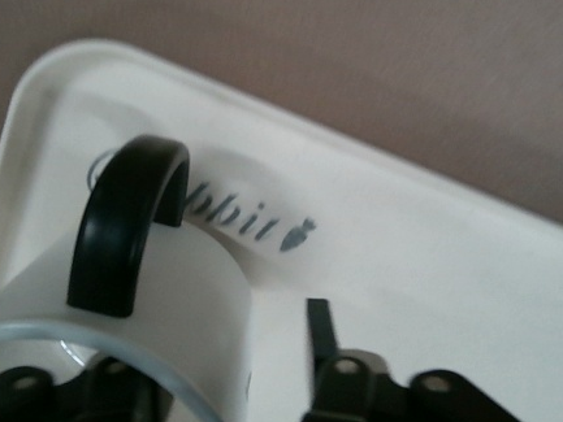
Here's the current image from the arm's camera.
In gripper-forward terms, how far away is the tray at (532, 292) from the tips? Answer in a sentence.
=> The along-axis distance from the fingertips to the tray at (532, 292) works out to 1.2 in.
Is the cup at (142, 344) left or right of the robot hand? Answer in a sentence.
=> In the photo, the cup at (142, 344) is found to the left of the gripper.
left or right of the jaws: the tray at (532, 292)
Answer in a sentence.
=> To grasp the tray at (532, 292), the jaws have to slide right.
